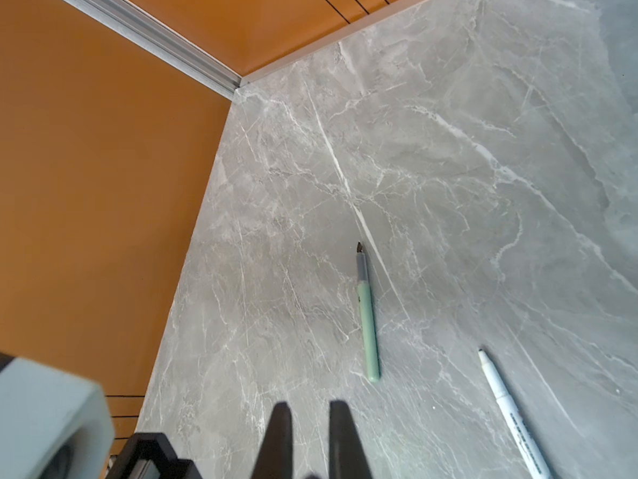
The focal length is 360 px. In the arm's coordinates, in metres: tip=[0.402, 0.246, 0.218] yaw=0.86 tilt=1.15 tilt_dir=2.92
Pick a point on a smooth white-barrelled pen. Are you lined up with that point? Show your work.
Smooth white-barrelled pen: at (526, 444)
Where the gripper would land if lowered straight down: (553, 421)
Gap right in the image: about -0.015 m
Gap up in the image: about -0.012 m
Image right, in the arm's axes = (cos(yaw), sin(yaw)) = (cos(0.86), sin(0.86)) = (0.652, 0.758)
Image up, in the arm's axes = (-sin(yaw), cos(yaw)) = (-0.758, 0.652)
Move = gap right * image right + gap up * image up = -0.015 * (0.652, 0.758) + (-0.012) * (-0.758, 0.652) = (-0.001, -0.019) m
Target = tip + move = (0.402, 0.246) + (-0.001, -0.019) = (0.401, 0.227) m
Length of the move = sqrt((-0.001)^2 + (-0.019)^2) = 0.019 m
Lined up (within 0.02 m)? 0.019 < 0.02, so yes
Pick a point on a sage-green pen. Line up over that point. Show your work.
Sage-green pen: at (361, 256)
Where the gripper would land if lowered straight down: (553, 421)
Gap right in the image: about -0.132 m
Gap up in the image: about 0.133 m
Image right, in the arm's axes = (cos(yaw), sin(yaw)) = (cos(0.86), sin(0.86)) = (0.652, 0.758)
Image up, in the arm's axes = (-sin(yaw), cos(yaw)) = (-0.758, 0.652)
Move = gap right * image right + gap up * image up = -0.132 * (0.652, 0.758) + 0.133 * (-0.758, 0.652) = (-0.187, -0.013) m
Target = tip + move = (0.402, 0.246) + (-0.187, -0.013) = (0.215, 0.233) m
Length of the move = sqrt((-0.187)^2 + (-0.013)^2) = 0.187 m
Lined up before the move (within 0.02 m)? 0.187 >= 0.02, so no
